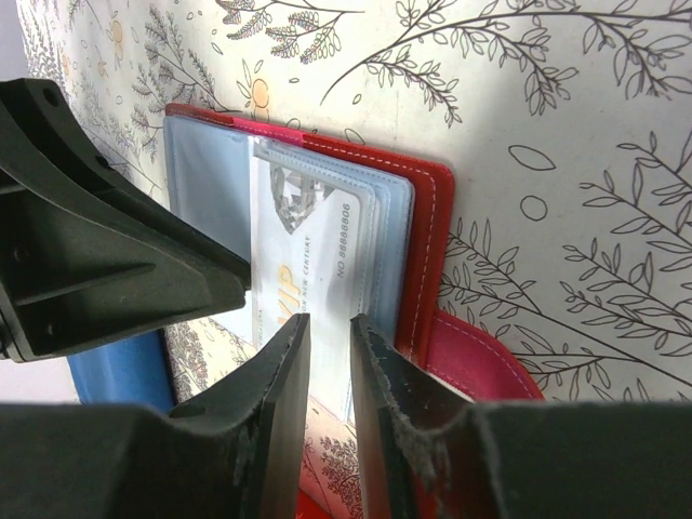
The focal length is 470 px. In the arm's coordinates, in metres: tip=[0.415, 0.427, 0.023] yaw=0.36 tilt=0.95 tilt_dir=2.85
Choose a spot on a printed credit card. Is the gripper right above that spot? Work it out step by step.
Printed credit card: at (306, 248)
Where the gripper would land: (365, 307)
Error right in the picture ≈ -0.021 m
Error up in the picture ≈ 0.018 m
Picture right, in the arm's axes = (cos(yaw), sin(yaw)) = (cos(0.36), sin(0.36)) = (0.936, 0.352)
Picture up, in the arm's axes = (-sin(yaw), cos(yaw)) = (-0.352, 0.936)
Move = error right · picture right + error up · picture up = -0.021 · (0.936, 0.352) + 0.018 · (-0.352, 0.936) = (-0.026, 0.009) m
New position = tip + move = (0.415, 0.427) + (-0.026, 0.009) = (0.389, 0.436) m
Distance to move = √((-0.026)² + 0.009²) = 0.028 m
Lined up (within 0.02 m)? 0.028 ≥ 0.02, so no
